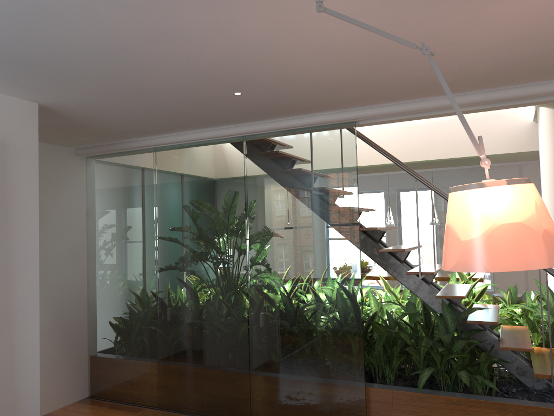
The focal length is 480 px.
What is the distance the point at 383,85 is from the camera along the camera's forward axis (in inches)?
112

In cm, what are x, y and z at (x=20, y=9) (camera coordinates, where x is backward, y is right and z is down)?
(-176, -94, -73)

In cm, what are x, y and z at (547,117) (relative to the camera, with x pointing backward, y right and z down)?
(-427, 241, -81)

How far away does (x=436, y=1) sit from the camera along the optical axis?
179 cm

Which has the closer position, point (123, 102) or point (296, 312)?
point (123, 102)

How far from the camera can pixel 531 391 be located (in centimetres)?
333

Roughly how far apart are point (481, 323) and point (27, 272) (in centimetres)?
294

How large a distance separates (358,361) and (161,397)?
181 cm

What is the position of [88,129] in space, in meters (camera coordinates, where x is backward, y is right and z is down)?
(-3.75, -1.47, -0.61)

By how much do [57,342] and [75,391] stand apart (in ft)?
1.72

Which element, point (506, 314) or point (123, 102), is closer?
point (123, 102)

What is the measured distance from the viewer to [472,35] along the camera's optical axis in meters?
2.12

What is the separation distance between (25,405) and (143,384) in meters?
1.53

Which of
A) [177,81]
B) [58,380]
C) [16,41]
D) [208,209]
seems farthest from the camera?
[58,380]

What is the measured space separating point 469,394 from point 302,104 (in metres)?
2.25

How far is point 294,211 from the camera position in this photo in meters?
3.64

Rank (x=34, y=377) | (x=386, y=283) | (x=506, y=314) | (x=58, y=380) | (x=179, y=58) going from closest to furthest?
1. (x=179, y=58)
2. (x=34, y=377)
3. (x=58, y=380)
4. (x=506, y=314)
5. (x=386, y=283)

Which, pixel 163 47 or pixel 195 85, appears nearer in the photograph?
pixel 163 47

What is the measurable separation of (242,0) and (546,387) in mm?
3227

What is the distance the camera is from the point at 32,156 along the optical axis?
2.93 m

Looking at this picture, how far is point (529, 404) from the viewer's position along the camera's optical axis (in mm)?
3023

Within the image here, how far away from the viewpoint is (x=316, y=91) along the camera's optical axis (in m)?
2.92

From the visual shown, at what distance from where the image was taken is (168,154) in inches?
164
